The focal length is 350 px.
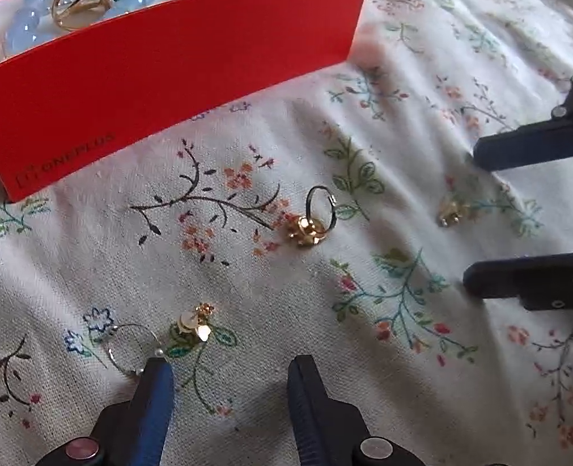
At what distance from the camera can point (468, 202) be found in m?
0.171

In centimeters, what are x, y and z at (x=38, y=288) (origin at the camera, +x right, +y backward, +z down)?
(-7.9, -11.5, 1.7)

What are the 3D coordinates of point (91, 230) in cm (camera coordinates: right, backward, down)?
(-6.7, -13.2, -0.1)

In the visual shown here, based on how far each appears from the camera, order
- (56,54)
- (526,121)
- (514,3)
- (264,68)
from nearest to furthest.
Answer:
(56,54) < (264,68) < (526,121) < (514,3)

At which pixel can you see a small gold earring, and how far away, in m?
(451, 211), 0.166 m

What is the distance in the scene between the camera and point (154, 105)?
0.148 meters

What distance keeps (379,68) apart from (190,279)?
15.0cm

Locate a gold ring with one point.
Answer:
(306, 222)

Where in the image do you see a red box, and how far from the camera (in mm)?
(149,65), 133 mm

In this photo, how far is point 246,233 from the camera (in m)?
0.143

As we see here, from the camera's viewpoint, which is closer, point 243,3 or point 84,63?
point 84,63

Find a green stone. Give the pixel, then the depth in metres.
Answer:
(83, 1), 0.135 metres

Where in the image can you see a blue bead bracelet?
(29, 24)

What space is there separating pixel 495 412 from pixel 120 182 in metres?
0.157

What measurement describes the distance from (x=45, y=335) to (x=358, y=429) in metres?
0.094

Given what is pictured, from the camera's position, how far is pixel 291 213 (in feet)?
0.493

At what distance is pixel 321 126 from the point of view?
0.175 metres

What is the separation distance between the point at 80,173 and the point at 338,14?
136 millimetres

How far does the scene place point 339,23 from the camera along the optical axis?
18.2 centimetres

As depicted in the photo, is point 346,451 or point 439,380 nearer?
point 346,451

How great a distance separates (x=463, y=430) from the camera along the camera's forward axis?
114 millimetres

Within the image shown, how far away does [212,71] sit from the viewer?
156 mm
